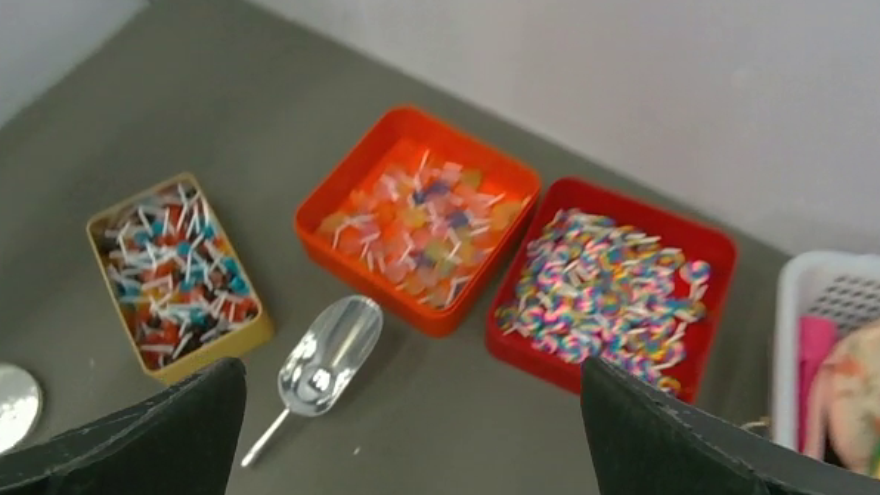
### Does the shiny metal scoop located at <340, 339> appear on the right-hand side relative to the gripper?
no

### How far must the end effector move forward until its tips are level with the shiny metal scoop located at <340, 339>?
I'd say 0.216 meters.

